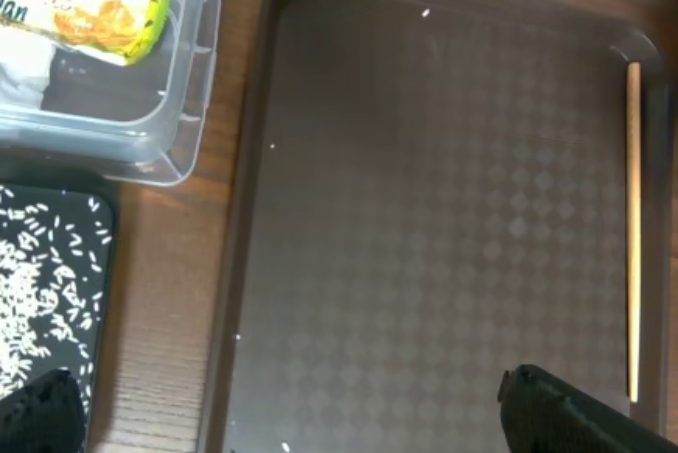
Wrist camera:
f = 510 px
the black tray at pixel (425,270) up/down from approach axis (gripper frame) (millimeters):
105 down
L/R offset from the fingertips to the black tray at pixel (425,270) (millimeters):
90 right
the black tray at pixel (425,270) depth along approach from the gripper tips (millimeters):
211
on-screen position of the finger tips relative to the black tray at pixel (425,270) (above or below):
below
